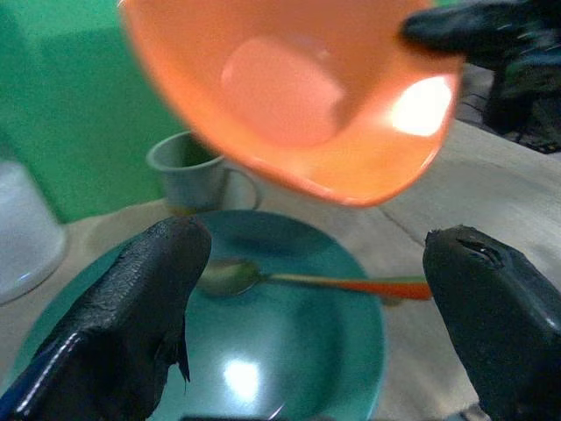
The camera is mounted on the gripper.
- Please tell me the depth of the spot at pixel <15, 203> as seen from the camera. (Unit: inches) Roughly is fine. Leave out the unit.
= 12
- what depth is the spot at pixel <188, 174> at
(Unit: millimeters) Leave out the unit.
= 311
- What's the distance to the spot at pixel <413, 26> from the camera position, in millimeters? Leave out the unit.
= 222
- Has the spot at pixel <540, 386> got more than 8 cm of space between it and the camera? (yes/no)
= no
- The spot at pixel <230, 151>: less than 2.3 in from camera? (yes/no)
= no
